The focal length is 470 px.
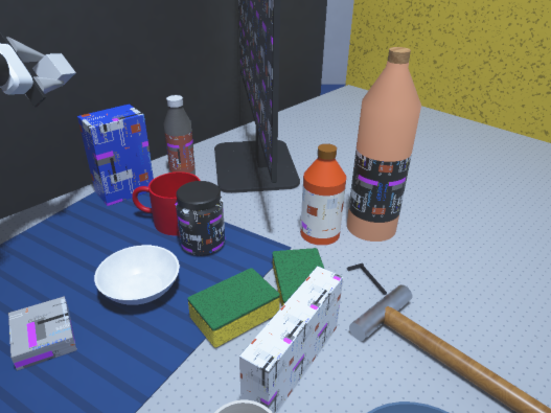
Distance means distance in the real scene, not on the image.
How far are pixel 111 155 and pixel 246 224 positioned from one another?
27.6 centimetres

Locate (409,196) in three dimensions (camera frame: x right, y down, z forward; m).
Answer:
(0.266, -0.021, 0.936)

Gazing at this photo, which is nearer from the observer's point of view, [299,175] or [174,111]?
[174,111]

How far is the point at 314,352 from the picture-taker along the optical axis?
1.921 ft

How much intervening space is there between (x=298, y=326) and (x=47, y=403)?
30.8 cm

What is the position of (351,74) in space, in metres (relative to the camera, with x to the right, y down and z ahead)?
(0.238, -0.411, 1.471)

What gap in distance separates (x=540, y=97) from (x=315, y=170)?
2.332 ft

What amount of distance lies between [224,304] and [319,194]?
9.40 inches

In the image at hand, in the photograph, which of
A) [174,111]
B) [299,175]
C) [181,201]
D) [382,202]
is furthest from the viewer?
[299,175]

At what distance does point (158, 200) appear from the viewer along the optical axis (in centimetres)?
77.6

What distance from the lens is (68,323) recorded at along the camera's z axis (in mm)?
601

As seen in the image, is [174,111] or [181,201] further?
[174,111]

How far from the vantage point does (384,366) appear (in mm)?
591

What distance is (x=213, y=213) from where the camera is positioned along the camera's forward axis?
28.53 inches

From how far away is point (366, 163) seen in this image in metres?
0.74

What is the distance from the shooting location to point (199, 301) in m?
0.62

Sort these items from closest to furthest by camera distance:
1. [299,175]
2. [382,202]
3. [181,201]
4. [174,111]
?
[181,201]
[382,202]
[174,111]
[299,175]

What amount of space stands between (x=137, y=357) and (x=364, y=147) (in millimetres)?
448

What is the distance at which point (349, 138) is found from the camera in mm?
1158

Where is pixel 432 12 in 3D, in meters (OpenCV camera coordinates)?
(0.404, -0.501, 1.224)

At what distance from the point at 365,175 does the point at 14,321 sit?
0.55 m

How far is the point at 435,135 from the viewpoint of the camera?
1179 millimetres
